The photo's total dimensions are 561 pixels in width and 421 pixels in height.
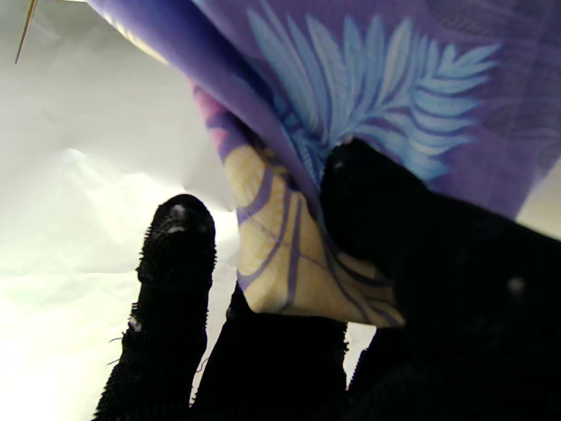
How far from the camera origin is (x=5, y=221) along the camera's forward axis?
0.495 metres

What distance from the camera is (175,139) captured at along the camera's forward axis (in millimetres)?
609

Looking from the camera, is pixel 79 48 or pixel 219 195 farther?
pixel 219 195

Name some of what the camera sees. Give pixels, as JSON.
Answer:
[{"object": "leafy cloth", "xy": [377, 88]}]

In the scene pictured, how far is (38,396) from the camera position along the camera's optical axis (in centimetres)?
60.6

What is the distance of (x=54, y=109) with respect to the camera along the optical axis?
502mm

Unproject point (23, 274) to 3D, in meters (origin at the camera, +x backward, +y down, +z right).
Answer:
(-0.531, 0.106, -0.423)

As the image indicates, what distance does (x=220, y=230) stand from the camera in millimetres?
728

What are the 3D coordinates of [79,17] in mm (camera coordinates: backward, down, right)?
(-506, -302, -314)

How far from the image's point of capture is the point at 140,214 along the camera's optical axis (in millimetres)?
617

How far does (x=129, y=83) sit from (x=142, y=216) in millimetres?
240

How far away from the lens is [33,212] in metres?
0.512

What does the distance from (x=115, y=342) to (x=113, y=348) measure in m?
0.015

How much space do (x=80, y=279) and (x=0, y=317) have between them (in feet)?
0.403

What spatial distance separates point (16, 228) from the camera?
505 mm

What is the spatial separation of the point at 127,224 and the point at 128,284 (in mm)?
137

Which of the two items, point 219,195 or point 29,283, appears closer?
point 29,283
